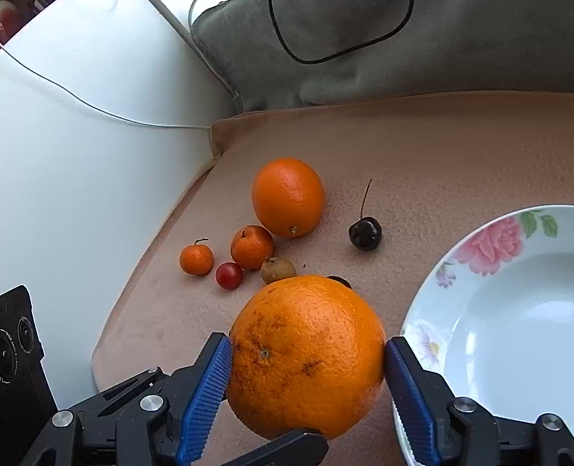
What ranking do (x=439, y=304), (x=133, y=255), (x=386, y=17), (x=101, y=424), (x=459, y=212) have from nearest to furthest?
(x=101, y=424)
(x=439, y=304)
(x=459, y=212)
(x=386, y=17)
(x=133, y=255)

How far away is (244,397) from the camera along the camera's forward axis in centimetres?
10.9

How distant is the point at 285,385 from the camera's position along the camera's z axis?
3.99 inches

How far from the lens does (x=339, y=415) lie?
0.325 feet

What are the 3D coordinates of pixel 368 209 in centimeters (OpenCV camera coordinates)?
(6.8, -2.0, 26.3)

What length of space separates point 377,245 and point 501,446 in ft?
0.599

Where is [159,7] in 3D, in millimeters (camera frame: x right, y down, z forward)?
(-200, -353, 374)

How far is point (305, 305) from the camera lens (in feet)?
0.372

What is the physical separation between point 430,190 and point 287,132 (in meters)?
0.238

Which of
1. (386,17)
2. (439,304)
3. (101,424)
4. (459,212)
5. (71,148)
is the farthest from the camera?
(71,148)

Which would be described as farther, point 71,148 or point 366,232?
point 71,148

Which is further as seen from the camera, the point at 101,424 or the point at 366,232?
the point at 366,232

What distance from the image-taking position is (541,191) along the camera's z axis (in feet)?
0.580

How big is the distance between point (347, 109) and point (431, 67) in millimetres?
131

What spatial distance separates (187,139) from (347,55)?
0.273m

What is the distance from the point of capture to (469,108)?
0.254 meters

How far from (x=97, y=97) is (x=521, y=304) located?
50.1cm

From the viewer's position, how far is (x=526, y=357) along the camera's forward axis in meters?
0.126

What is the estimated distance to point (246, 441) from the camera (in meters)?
0.188

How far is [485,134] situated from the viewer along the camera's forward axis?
0.232 meters

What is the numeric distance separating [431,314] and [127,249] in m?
0.409

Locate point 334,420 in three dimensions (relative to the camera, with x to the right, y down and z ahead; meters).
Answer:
(0.016, 0.067, 0.099)
